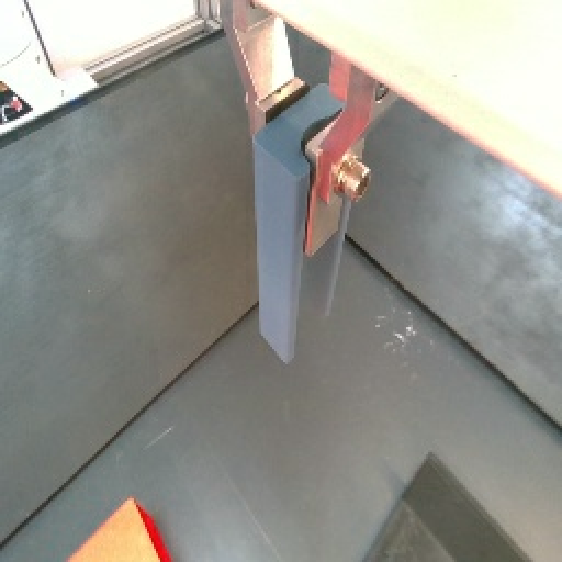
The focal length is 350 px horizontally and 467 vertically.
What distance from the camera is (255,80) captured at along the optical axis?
0.128 meters

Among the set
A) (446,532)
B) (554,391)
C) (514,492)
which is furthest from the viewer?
(554,391)

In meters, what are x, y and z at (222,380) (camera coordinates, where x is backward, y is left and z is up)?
(-0.356, 0.053, -0.076)

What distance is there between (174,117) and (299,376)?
234 millimetres

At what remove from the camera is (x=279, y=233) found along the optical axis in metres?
0.143

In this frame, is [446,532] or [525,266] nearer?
[446,532]

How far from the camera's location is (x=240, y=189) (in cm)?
37.9

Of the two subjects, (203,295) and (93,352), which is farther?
(203,295)

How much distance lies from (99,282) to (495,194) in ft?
1.309

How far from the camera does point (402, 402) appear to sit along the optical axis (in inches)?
13.49

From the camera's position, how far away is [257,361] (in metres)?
0.366

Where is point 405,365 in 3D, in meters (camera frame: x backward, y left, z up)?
(-0.363, -0.138, -0.065)

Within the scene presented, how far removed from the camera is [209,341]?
36.6cm

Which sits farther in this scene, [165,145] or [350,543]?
[165,145]

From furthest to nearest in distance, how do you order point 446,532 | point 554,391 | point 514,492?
point 554,391
point 514,492
point 446,532

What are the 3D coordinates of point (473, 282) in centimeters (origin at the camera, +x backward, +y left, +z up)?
(-36.2, -21.1, 0.1)

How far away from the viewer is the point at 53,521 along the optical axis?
294mm

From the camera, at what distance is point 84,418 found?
308 millimetres

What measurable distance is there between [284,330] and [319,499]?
0.174 m

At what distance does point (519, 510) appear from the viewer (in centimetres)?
29.6

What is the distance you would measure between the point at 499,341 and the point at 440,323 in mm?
58

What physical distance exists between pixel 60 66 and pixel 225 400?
638mm

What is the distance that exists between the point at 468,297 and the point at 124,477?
1.209 ft
